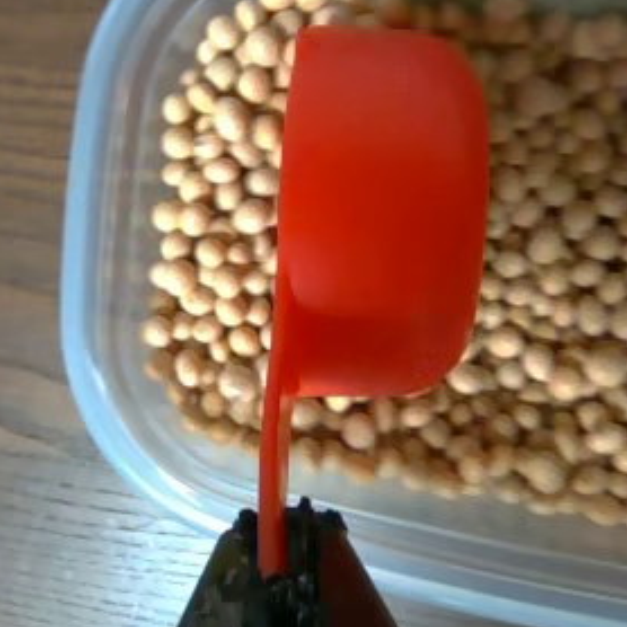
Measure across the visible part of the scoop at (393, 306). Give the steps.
Actual size ≈ 2.8 cm
Edges: (276, 298), (471, 312)
Size in pixels = √((471 - 276)² + (312 - 298)²) = 196 px
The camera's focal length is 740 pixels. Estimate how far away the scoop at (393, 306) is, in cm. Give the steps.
Depth = focal length · actual size / size in pixels = 740 · 2.8 / 196 = 10.6 cm
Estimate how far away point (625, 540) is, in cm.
13.6
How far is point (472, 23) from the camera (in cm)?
12.7
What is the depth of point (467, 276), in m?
0.102
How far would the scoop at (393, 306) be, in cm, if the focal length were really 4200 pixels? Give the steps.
Depth = focal length · actual size / size in pixels = 4200 · 2.8 / 196 = 60.0 cm
